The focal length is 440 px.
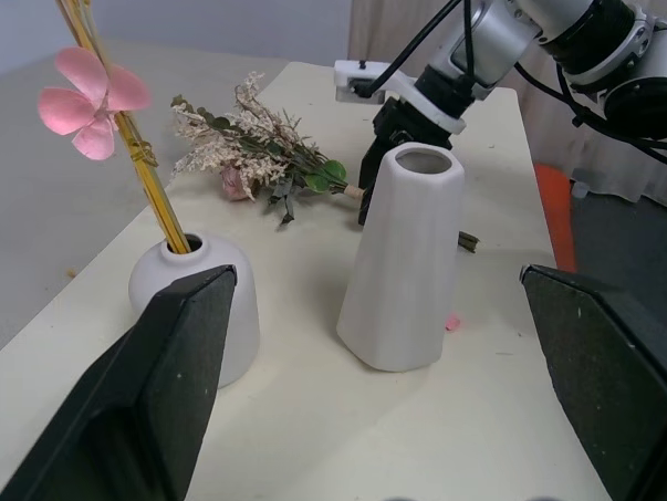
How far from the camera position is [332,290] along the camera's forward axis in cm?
35.7

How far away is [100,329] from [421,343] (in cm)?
23.4

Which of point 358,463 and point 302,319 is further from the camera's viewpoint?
point 302,319

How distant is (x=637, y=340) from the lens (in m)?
0.066

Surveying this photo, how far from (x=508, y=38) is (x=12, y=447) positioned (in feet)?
1.421

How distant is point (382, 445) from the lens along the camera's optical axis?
0.862 ft

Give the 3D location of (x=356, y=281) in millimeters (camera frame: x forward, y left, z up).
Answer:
(273, -15, -20)

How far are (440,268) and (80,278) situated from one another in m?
0.292

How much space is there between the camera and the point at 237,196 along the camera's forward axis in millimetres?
438

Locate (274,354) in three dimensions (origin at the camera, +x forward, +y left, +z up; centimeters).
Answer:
(30.9, 4.1, -7.4)

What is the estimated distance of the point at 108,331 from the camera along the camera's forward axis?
31.9 cm

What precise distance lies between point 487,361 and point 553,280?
0.242 m

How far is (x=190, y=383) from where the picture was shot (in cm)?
7.4

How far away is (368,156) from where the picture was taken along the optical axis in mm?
395

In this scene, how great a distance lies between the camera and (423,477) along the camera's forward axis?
249 mm

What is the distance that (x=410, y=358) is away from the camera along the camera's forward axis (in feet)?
0.960

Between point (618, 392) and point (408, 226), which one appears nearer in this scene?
point (618, 392)

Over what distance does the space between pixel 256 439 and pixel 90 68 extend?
21.5cm

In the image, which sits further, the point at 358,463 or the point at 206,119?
the point at 206,119

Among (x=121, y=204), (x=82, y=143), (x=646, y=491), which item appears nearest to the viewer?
(x=646, y=491)

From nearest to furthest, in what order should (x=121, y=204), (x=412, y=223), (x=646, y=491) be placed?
(x=646, y=491)
(x=412, y=223)
(x=121, y=204)

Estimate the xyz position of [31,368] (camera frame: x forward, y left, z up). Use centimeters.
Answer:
(29.4, 20.6, -8.1)

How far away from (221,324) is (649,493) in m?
0.079
